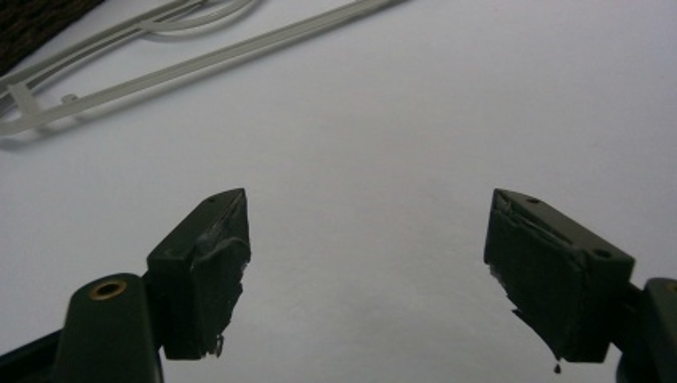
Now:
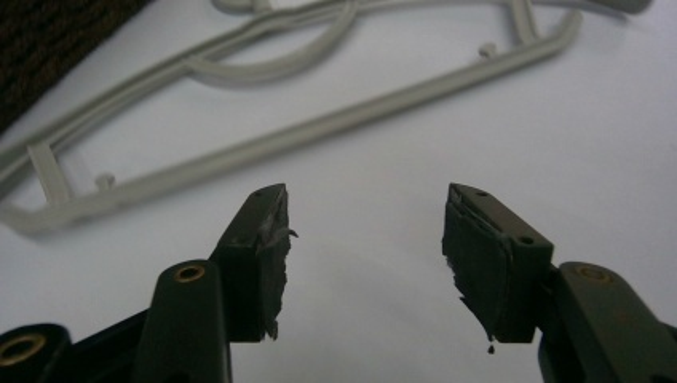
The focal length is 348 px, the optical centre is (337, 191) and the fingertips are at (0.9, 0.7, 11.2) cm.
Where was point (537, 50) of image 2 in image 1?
out of view
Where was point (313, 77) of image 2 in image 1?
[237, 28]
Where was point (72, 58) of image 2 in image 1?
[47, 32]
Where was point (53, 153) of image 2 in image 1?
[30, 92]
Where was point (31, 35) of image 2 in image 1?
[13, 8]
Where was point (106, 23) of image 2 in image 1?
[75, 5]
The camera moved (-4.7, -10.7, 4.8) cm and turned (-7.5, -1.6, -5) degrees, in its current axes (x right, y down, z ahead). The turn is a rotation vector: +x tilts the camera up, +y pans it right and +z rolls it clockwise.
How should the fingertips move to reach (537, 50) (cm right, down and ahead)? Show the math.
Same point in image 1: out of view, so can't triangulate
Depth by eye ≈ 21.1 cm
Right of the camera = (x − centre x) × depth ÷ focal length = (537 − 337) × 21.1 ÷ 348 = 12.1 cm
Down from the camera = (y − centre y) × depth ÷ focal length = (50 − 191) × 21.1 ÷ 348 = -8.5 cm
From the fingertips = (right, down, depth) − fingertips = (12.1, -8.5, 21.1) − (0.9, 0.7, 11.2) = (11.2, -9.2, 9.9) cm
If I closed now, would that point be between the fingertips? no
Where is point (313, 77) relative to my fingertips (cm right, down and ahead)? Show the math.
Same point in image 1: (237, 28)
Lens distortion: small
Corrected for the turn = (237, 28) rotated by (7.5, 1.6, 5) degrees = (258, -39)
Parallax in y = -39 − 77 = -116 px
Pixels from centre = -39 − 191 = -230 px
Depth = (focal length × move down − pixels from centre × move ahead) ÷ parallax = (348 × (-10.7) − (-230) × 4.8) ÷ (-116) = (-3723.6 − (-1104)) ÷ (-116) = -2619.6 ÷ (-116) = 22.6 cm
Right of the camera = (x − centre x) × depth ÷ focal length = (313 − 337) × 22.6 ÷ 348 = -1.6 cm
Down from the camera = (y − centre y) × depth ÷ focal length = (77 − 191) × 22.6 ÷ 348 = -7.4 cm
From the fingertips = (right, down, depth) − fingertips = (-1.6, -7.4, 22.6) − (0.9, 0.7, 11.2) = (-2.5, -8.1, 11.4) cm
If I closed now, would that point be between the fingertips? no
